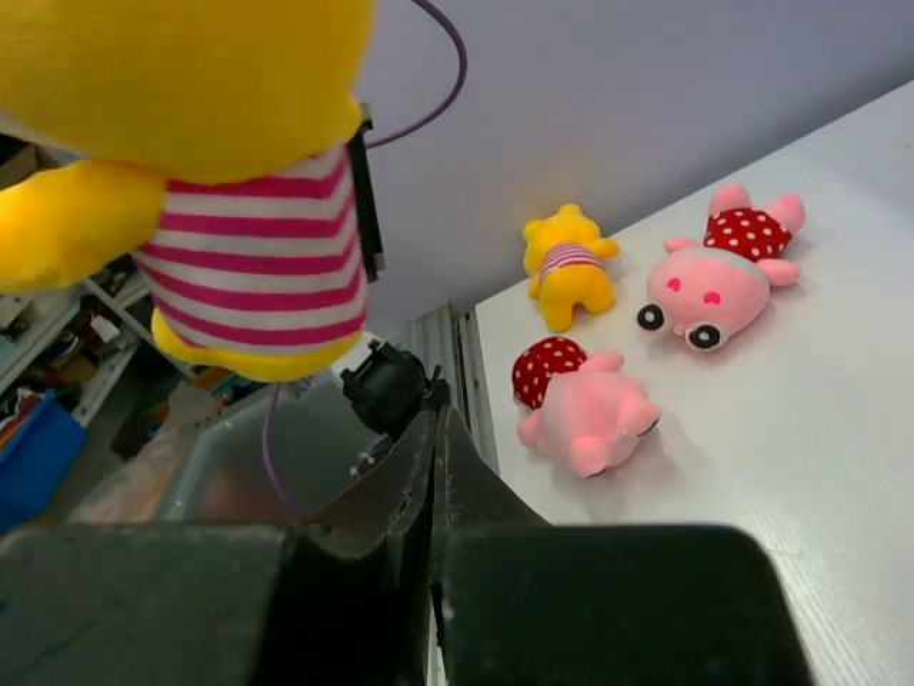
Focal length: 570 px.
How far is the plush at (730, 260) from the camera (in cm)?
60.3
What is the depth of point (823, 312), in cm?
54.3
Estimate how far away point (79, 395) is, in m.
2.177
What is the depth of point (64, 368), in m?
2.239
